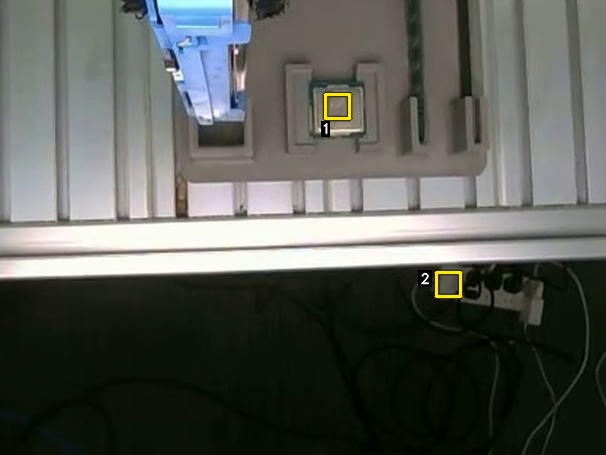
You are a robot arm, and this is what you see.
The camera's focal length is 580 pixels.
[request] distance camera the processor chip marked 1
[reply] 375 mm.
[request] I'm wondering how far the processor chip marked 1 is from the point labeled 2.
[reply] 944 mm.
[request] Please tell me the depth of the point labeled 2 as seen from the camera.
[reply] 1254 mm.
